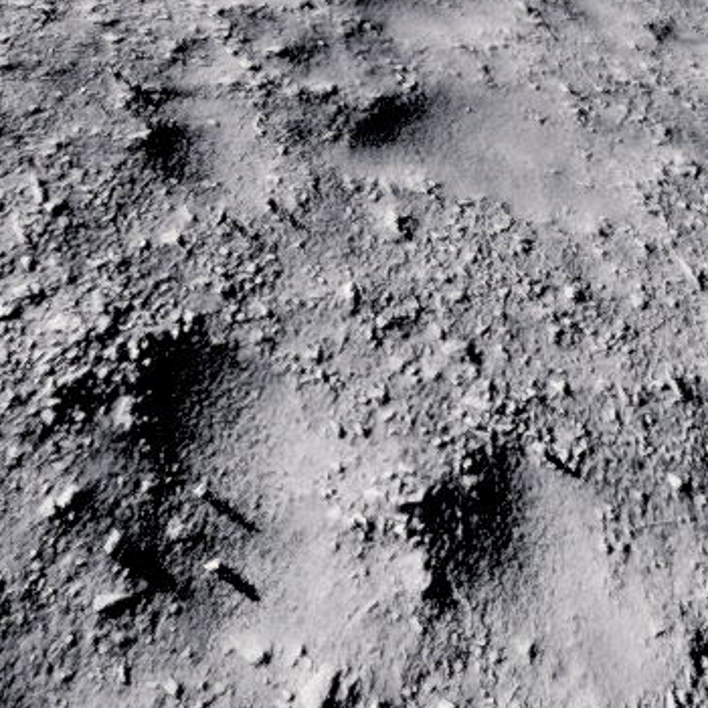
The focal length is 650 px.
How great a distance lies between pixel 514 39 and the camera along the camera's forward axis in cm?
505

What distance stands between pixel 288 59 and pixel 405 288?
1818mm

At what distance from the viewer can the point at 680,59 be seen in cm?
594

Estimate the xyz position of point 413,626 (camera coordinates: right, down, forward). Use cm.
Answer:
(15, 76, 180)

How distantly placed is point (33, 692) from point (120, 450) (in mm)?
685

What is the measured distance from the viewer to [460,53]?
15.0 feet

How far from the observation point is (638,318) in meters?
3.17

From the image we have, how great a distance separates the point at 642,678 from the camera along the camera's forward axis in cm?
195

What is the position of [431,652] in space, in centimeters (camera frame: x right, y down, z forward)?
(20, 81, 177)

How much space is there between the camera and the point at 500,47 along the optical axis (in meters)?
4.86

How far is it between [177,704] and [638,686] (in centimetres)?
130

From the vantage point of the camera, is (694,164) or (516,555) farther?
(694,164)

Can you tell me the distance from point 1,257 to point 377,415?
55.7 inches

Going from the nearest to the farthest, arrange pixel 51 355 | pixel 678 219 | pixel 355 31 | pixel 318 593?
pixel 318 593, pixel 51 355, pixel 678 219, pixel 355 31

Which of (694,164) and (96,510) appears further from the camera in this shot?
(694,164)

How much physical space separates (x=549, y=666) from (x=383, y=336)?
4.01ft

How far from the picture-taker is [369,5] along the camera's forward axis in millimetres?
4691

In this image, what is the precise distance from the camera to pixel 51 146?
8.40ft

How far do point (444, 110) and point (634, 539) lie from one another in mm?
2630

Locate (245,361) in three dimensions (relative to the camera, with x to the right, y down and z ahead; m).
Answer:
(-0.39, 0.03, 2.21)

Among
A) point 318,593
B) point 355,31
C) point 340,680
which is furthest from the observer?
point 355,31

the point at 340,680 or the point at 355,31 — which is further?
the point at 355,31

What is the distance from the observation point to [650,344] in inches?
121
